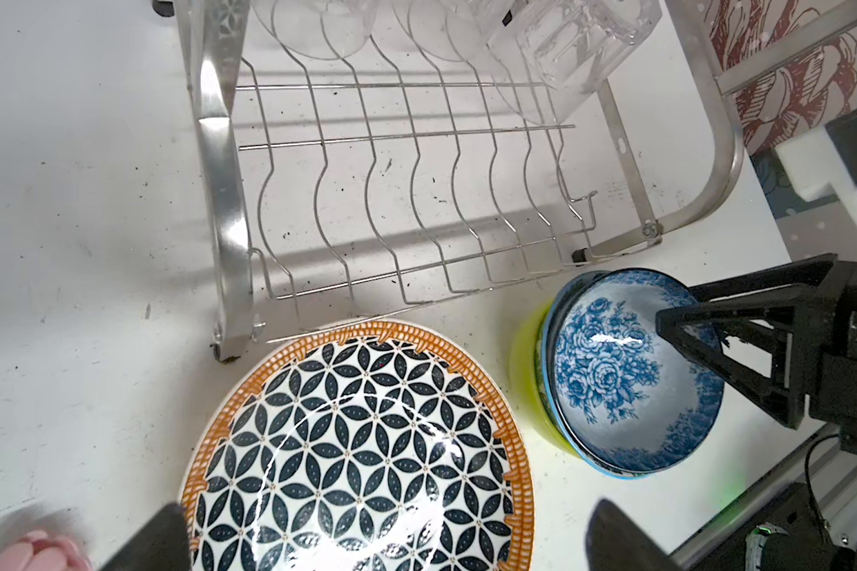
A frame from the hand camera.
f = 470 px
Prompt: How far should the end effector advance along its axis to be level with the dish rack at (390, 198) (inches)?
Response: About 10.9 in along the axis.

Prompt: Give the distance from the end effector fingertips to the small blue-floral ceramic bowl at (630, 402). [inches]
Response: My estimate: 11.7 in.

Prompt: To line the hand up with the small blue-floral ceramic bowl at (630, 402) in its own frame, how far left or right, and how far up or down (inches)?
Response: Shift 6.9 in right and 5.8 in down.

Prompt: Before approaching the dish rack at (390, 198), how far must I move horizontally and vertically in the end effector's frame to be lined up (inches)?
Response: Shift 0.3 in right and 1.4 in down.

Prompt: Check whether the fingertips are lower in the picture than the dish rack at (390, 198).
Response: Yes.

